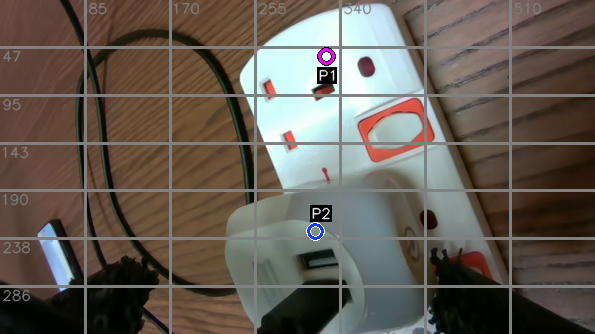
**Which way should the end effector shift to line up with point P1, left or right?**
I'd say right.

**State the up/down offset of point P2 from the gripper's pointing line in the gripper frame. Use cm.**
Approximately 2.1 centimeters up.

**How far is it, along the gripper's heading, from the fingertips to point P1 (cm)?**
Around 4.0 centimeters to go.

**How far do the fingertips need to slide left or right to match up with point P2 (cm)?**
Around 0.6 centimeters right.

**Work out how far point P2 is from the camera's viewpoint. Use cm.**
Estimated at 8.2 centimeters.

